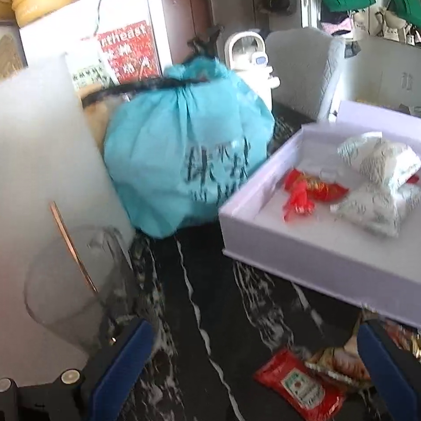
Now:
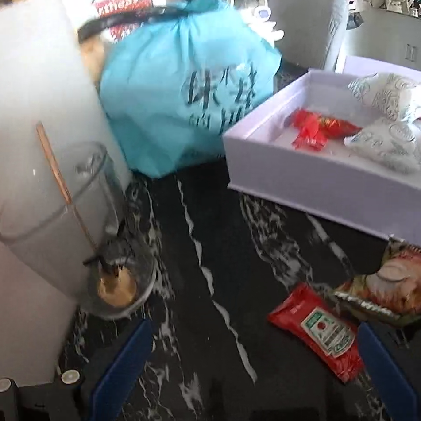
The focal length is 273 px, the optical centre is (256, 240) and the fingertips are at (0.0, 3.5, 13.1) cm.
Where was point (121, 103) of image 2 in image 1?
[124, 175]
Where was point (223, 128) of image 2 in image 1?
[219, 200]
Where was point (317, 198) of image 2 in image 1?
[300, 270]
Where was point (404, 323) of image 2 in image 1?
[363, 387]
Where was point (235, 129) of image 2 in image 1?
[230, 207]
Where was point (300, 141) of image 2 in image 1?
[290, 208]
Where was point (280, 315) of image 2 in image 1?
[264, 375]
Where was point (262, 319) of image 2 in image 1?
[250, 376]
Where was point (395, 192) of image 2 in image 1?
[368, 273]
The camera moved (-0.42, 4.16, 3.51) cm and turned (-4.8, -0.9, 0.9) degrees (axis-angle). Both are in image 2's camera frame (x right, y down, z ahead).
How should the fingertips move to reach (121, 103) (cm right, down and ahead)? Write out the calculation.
Match in image 1: (124, 175)
Lens distortion: too large to triangulate
Depth by eye ≈ 20.9 cm
Right of the camera ≈ -12.7 cm
Down from the camera ≈ -12.8 cm
From the fingertips = (right, down, depth) − fingertips = (-12.7, -12.8, 20.9) − (0.0, 3.5, 13.1) = (-12.7, -16.3, 7.8) cm
Would closing now pinch that exact spot? no
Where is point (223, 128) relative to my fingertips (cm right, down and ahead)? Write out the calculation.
Match in image 1: (219, 200)
Lens distortion: too large to triangulate
Depth by eye ≈ 24.1 cm
Right of the camera ≈ -3.1 cm
Down from the camera ≈ -10.6 cm
From the fingertips = (right, down, depth) − fingertips = (-3.1, -10.6, 24.1) − (0.0, 3.5, 13.1) = (-3.1, -14.1, 11.0) cm
Would closing now pinch that exact spot? no
